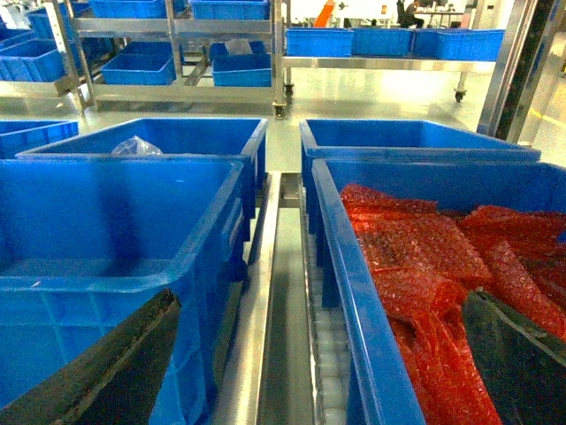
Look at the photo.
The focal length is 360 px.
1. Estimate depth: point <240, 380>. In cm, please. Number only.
34
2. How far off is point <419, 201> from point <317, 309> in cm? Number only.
22
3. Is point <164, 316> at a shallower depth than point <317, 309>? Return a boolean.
true
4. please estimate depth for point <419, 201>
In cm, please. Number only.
51
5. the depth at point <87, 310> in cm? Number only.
21
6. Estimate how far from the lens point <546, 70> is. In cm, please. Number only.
75
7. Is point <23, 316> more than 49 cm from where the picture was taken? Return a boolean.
false
